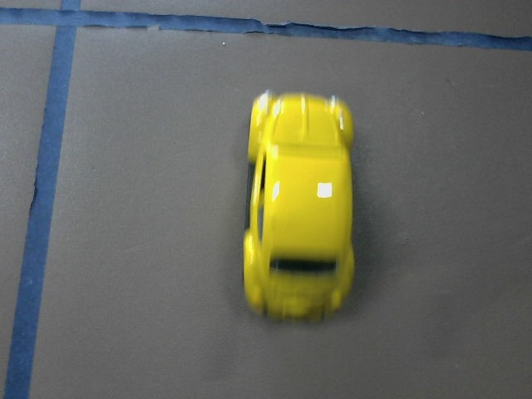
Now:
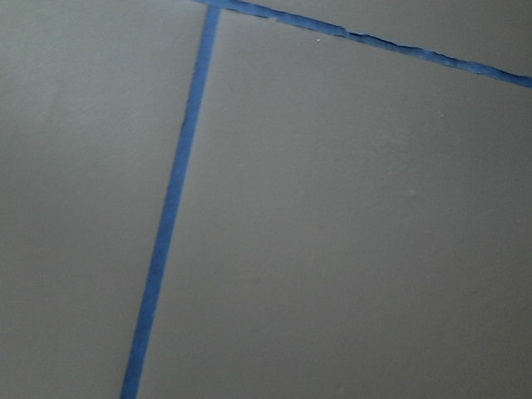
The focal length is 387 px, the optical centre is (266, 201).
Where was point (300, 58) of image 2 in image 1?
[201, 72]
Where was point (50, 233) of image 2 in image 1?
out of view
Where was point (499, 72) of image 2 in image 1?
[488, 39]
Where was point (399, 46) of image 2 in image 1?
[341, 29]
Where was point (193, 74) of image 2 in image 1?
[43, 125]
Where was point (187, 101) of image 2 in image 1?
[38, 166]
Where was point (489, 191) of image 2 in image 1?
[517, 208]
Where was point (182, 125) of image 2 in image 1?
[33, 203]
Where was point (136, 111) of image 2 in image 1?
out of view
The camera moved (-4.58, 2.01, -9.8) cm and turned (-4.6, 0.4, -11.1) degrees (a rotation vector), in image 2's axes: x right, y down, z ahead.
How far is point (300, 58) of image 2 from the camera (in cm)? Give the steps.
Match in image 1: (201, 72)
Lens distortion: small
Without the rotation = (201, 72) rotated by (4.6, -0.4, 11.1) degrees = (226, 26)
Disparity in x = 226 - 300 = -74 px
Pixels from centre = 226 - 266 = -40 px
Depth = (focal length · move right - pixels from centre · move ahead) / disparity = (387 · (-4.58) - (-40) · (-9.8)) / (-74) = (-1772.46 - 392) / (-74) = -2164.46 / (-74) = 29.2 cm
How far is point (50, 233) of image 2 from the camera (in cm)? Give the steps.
Match in image 1: out of view, so can't triangulate
Depth ≈ 25.1 cm
